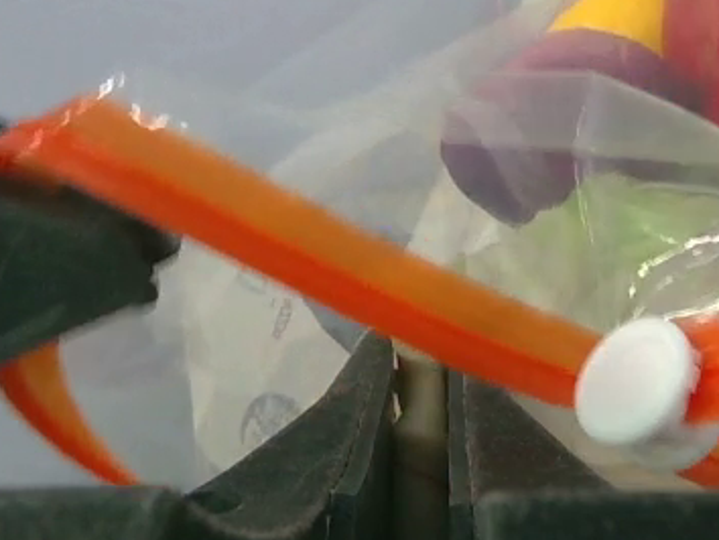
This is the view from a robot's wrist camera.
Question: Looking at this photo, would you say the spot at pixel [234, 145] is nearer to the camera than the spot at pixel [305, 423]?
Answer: no

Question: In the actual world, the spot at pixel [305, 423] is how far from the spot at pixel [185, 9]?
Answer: Looks like 17 inches.

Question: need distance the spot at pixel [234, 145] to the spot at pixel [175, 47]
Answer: That's roughly 3 inches.

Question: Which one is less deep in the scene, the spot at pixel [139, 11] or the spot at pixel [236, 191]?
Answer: It's the spot at pixel [236, 191].

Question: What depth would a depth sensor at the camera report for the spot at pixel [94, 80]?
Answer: 19 inches from the camera.

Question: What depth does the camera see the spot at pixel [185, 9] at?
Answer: Maybe 19 inches.

